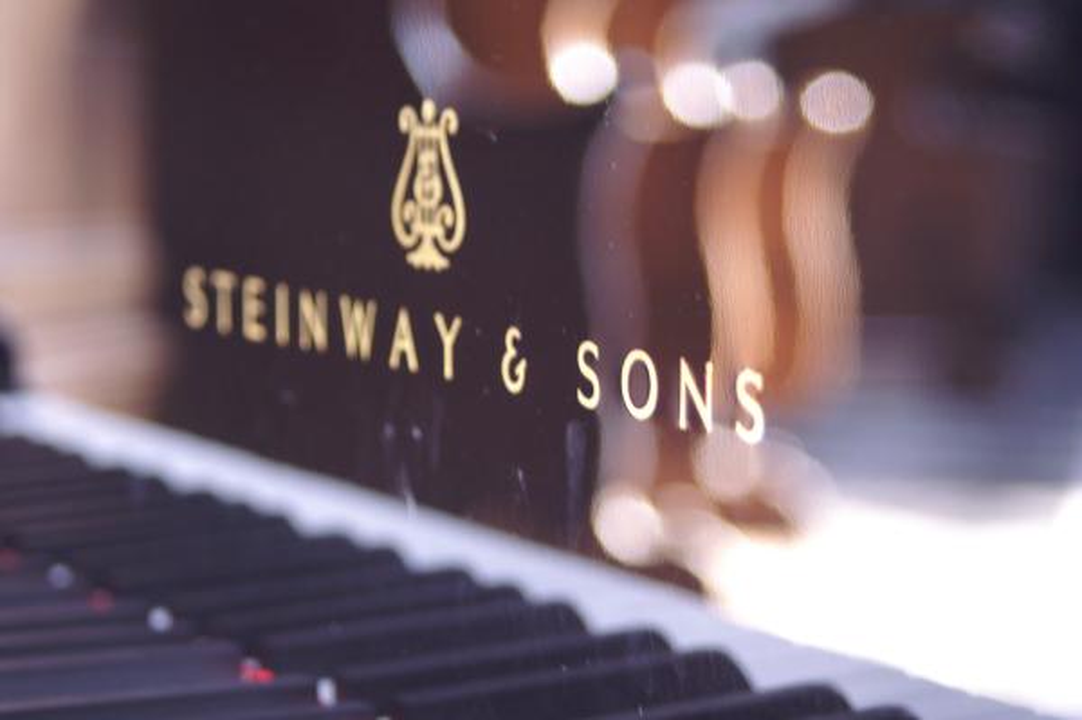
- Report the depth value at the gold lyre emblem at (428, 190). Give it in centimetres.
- ~98.2 cm
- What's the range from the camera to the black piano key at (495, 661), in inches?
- ~35.2 in
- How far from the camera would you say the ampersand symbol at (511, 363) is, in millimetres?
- ~932 mm
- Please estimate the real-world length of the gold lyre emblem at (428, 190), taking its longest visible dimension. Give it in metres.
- ~0.049 m
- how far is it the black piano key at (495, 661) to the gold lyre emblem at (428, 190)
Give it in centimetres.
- ~15.6 cm
